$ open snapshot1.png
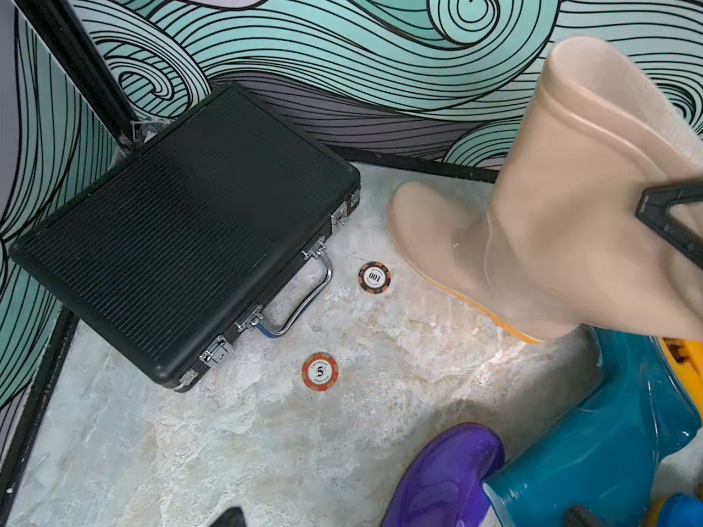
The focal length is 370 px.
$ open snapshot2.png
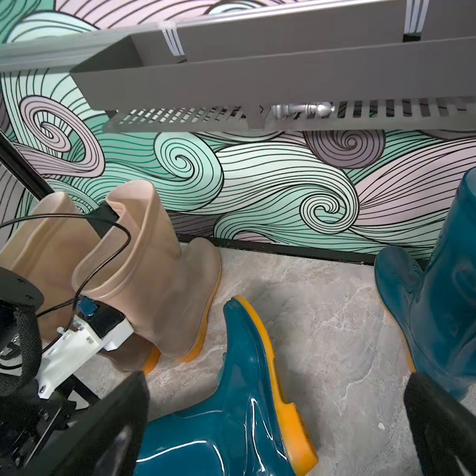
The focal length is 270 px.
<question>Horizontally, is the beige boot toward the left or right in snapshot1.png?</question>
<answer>right</answer>
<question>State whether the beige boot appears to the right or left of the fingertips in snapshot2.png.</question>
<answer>left</answer>
